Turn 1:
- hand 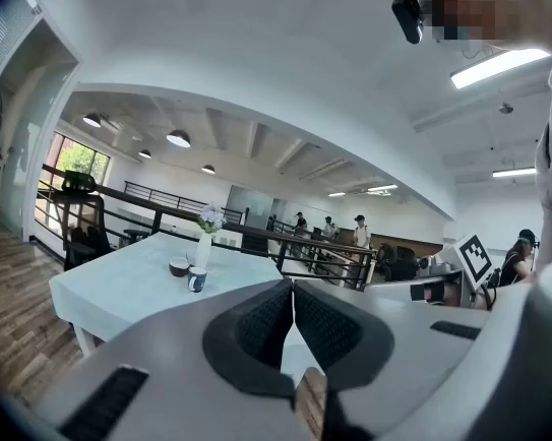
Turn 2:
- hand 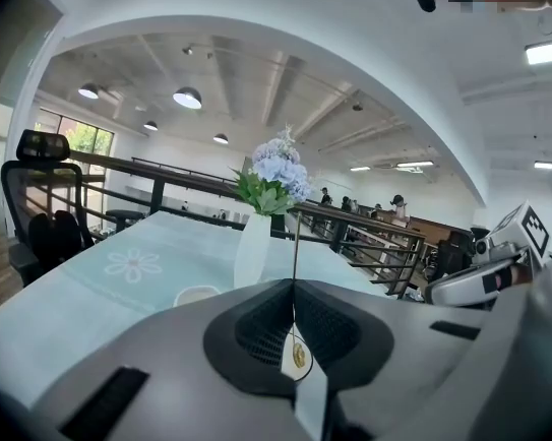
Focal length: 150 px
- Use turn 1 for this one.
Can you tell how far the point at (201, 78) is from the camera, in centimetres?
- 119 centimetres
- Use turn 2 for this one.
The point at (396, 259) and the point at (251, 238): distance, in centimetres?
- 227 centimetres
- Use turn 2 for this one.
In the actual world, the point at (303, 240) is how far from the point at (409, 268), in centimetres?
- 151 centimetres
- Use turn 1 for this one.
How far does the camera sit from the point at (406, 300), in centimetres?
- 14 centimetres
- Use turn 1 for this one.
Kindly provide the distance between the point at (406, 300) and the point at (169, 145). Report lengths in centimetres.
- 738 centimetres
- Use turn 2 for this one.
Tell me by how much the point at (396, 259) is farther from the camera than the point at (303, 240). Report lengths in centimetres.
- 69 centimetres
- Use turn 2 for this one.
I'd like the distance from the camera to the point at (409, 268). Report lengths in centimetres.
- 144 centimetres
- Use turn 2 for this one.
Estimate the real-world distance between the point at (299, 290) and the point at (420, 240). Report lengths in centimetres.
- 210 centimetres
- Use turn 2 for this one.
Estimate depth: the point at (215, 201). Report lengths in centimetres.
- 550 centimetres
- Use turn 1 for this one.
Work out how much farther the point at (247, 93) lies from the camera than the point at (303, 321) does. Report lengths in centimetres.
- 123 centimetres
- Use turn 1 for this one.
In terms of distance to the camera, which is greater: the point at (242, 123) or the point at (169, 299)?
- the point at (242, 123)
